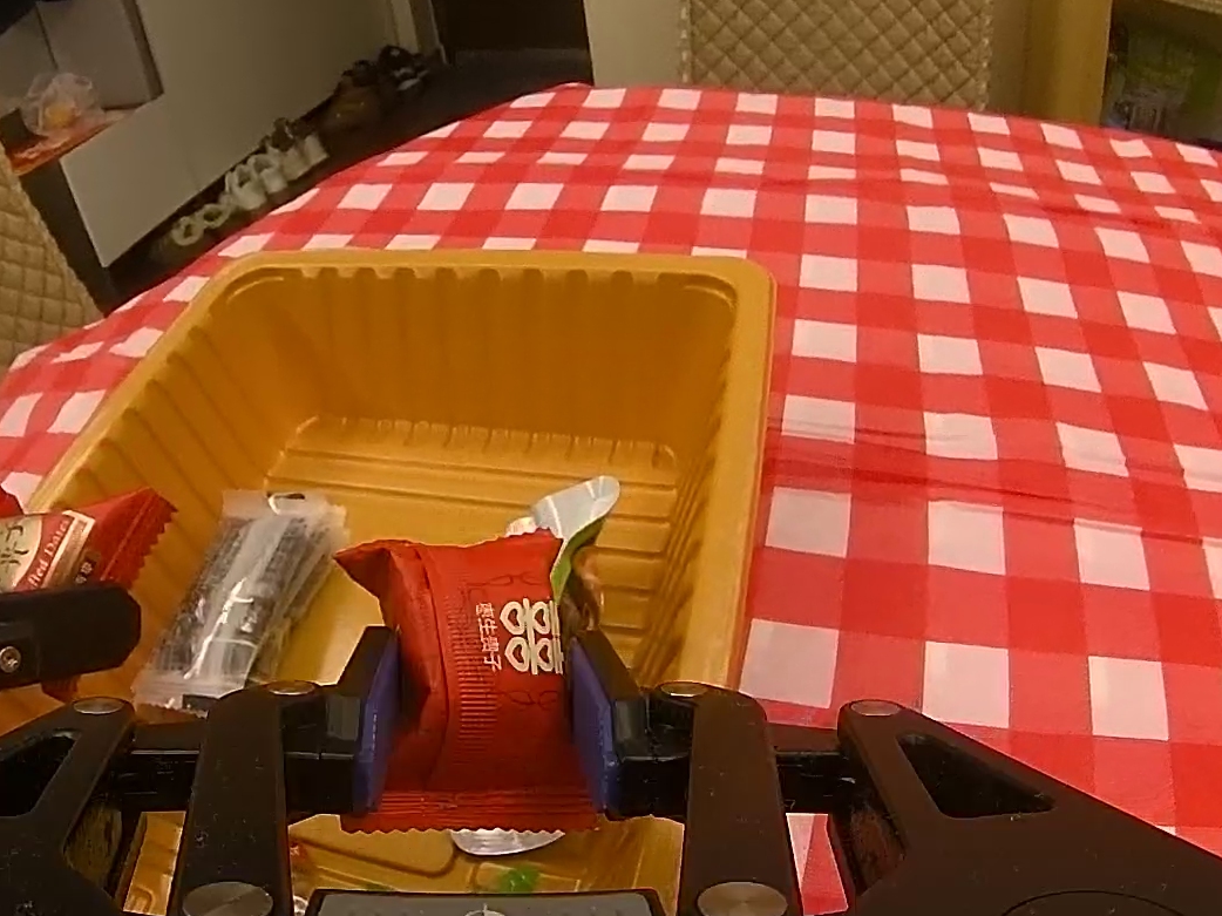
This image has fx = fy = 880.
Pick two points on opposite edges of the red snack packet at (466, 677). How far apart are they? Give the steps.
Real span: about 4.6 cm
Opposite edges: (463, 546), (470, 825)
Span in pixels = sqrt((470 - 463)^2 + (825 - 546)^2) = 279 px
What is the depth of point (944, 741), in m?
0.08
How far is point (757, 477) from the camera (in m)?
0.22
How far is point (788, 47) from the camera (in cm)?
104.2
